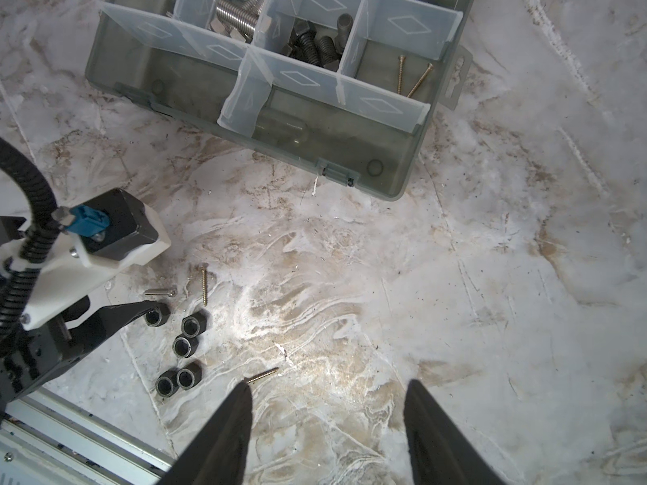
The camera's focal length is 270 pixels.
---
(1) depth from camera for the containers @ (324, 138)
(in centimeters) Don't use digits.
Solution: Twenty-six centimetres
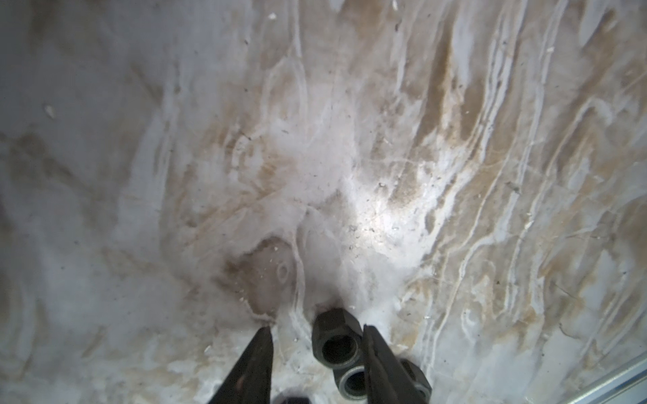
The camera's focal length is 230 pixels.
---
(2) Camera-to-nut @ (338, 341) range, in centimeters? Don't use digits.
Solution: Ten centimetres
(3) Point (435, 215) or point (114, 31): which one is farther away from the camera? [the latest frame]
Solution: Point (435, 215)
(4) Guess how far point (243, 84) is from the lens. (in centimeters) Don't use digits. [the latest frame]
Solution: Eight centimetres
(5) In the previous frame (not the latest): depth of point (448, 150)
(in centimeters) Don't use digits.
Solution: Twenty-five centimetres
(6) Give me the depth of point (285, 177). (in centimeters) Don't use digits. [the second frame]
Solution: Nine centimetres
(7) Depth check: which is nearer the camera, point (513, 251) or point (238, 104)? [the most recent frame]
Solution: Point (238, 104)
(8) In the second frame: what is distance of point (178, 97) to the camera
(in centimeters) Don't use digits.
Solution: Eight centimetres
